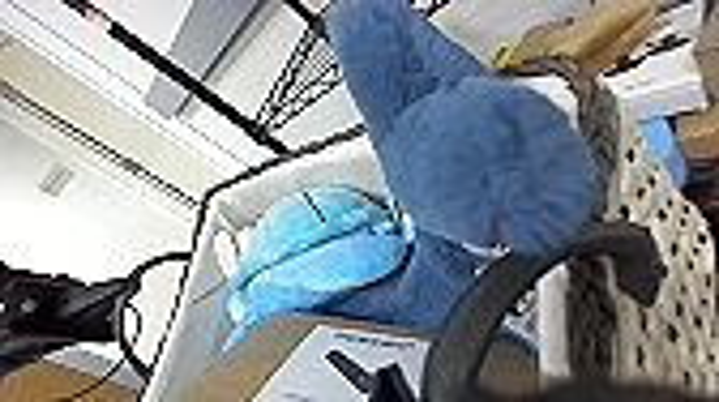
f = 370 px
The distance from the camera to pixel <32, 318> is 0.352 metres.
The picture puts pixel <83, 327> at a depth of 0.350 metres.
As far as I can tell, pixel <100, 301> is 0.343 metres from the camera.
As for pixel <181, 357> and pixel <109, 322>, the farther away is pixel <109, 322>.
